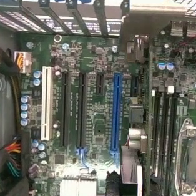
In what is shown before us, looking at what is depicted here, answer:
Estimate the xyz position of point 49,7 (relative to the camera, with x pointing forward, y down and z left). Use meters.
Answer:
(0.189, -0.068, 0.036)

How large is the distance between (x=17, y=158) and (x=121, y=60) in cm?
16.6

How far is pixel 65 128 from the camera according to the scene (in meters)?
0.297

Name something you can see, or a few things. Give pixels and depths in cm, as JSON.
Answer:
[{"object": "motherboard", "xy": [101, 103], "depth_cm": 29.7}]

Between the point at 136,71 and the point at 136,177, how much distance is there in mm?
181

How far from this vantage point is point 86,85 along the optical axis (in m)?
0.294

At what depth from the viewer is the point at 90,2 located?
0.181 metres

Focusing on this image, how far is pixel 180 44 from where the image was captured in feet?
0.934

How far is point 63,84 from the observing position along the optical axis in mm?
293

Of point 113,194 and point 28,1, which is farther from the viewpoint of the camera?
point 28,1

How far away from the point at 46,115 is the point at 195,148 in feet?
0.604

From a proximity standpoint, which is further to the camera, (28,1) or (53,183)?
(53,183)

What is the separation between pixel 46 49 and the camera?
298 millimetres

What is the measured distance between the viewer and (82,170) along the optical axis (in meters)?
0.302

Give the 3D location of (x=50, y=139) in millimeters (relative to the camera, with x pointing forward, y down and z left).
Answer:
(296, 49, 56)

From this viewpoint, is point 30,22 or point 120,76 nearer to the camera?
point 30,22

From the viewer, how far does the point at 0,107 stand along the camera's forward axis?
0.887 ft

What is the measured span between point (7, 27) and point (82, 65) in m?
0.089
